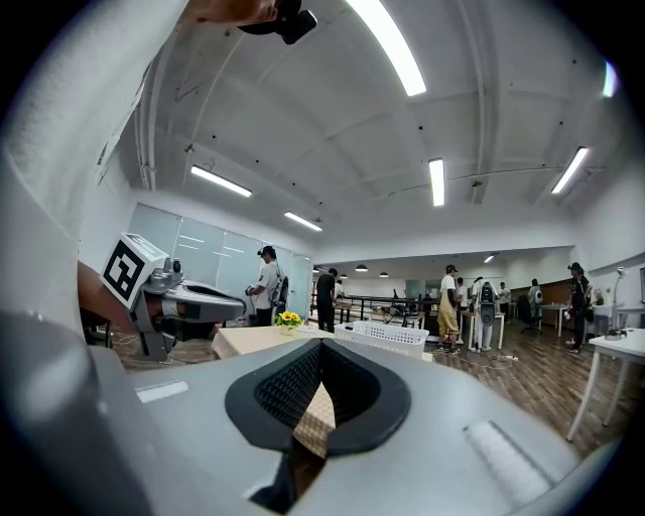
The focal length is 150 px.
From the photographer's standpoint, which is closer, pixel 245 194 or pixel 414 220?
pixel 245 194

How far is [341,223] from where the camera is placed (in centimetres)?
520.4

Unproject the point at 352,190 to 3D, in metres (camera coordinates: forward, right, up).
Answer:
(3.676, 0.747, 1.766)

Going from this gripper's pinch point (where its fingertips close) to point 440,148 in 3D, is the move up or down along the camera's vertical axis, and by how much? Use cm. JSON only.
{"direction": "up", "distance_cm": 199.8}

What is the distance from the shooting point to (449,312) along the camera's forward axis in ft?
7.704

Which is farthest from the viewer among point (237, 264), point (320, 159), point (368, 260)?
point (368, 260)

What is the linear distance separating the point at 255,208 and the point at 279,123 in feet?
7.718

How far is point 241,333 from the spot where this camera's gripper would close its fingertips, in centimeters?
112.2

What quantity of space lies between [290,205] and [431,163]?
3.631m

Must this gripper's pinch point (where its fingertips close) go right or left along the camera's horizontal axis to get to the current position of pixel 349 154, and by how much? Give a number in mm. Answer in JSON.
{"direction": "right", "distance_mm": 517}

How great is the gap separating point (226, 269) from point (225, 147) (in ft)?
8.769

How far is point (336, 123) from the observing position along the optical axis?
6.521 ft

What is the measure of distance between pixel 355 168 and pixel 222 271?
378.0cm

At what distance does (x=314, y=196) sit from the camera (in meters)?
4.021

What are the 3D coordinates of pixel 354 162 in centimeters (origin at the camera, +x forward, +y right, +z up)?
(279.5, 64.1, 199.8)

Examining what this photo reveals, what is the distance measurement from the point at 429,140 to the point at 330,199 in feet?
9.079

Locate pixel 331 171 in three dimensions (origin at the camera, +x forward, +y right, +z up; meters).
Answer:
(3.110, 0.177, 1.957)

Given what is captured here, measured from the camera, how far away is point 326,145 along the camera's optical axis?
2.443 meters

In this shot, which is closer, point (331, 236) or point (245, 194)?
point (245, 194)

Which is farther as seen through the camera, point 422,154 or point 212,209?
point 212,209

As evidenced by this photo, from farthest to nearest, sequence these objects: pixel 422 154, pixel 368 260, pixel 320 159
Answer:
pixel 368 260 > pixel 320 159 > pixel 422 154

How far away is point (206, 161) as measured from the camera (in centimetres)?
249.1

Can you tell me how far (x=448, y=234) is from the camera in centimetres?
306.2

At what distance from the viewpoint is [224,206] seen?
3245 millimetres

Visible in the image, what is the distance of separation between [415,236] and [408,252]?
46.8cm

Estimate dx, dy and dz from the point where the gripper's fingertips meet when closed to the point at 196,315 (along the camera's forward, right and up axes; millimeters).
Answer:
(39, -146, -15)

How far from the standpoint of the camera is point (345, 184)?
347.9cm
